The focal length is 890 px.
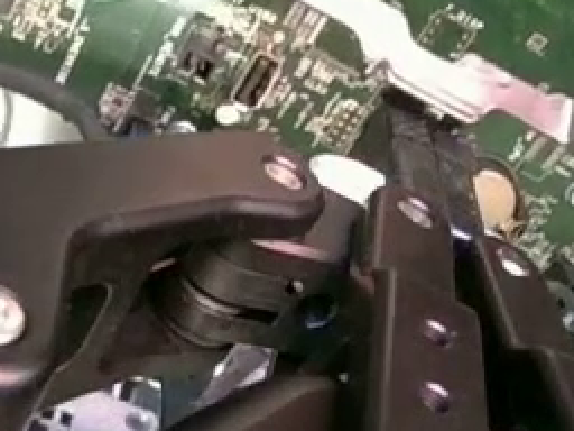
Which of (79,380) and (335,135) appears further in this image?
(335,135)

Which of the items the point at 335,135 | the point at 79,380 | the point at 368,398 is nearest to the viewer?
the point at 368,398

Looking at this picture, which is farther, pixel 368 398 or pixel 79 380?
pixel 79 380

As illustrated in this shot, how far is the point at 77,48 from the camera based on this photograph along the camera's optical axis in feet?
0.668

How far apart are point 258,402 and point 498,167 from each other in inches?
5.82

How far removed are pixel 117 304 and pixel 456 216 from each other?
56mm

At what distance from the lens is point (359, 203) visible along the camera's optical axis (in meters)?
0.132

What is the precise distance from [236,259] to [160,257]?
1.1 centimetres

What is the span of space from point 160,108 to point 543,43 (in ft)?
0.296

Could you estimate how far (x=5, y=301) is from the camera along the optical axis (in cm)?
7.3

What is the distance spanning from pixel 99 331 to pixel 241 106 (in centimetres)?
10.4

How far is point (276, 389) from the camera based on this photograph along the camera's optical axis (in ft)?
0.282

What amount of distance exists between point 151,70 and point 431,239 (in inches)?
4.29

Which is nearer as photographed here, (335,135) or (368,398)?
(368,398)

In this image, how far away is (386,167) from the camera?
145 mm

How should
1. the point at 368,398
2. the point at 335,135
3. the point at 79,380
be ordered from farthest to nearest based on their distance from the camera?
1. the point at 335,135
2. the point at 79,380
3. the point at 368,398

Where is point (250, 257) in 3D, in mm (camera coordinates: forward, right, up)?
(110, -4, -5)

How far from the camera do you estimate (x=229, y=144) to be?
0.114m

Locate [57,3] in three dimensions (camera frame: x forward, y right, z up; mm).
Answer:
(198, -50, 46)

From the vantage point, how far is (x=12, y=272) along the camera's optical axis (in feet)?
0.251

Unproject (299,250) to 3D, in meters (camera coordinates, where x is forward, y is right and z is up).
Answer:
(0.114, 0.002, -0.004)

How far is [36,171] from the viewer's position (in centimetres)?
9.1

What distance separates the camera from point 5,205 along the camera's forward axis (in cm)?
8.4
